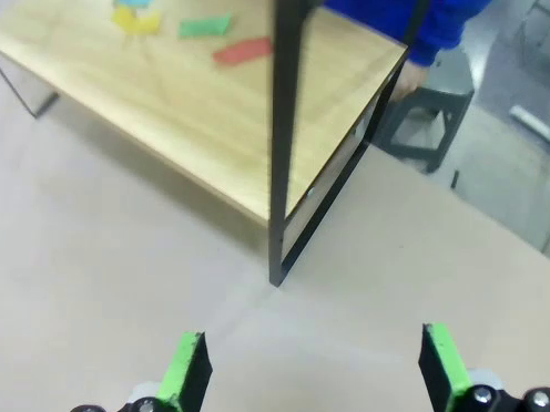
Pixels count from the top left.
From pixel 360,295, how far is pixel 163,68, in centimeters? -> 28.8 centimeters
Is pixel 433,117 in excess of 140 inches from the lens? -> No
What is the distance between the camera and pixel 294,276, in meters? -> It's 0.405 meters away.
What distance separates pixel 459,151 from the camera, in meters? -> Depth: 1.441 meters.
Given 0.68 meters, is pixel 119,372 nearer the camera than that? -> Yes
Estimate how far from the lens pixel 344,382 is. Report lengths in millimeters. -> Somewhere near 364 millimeters.
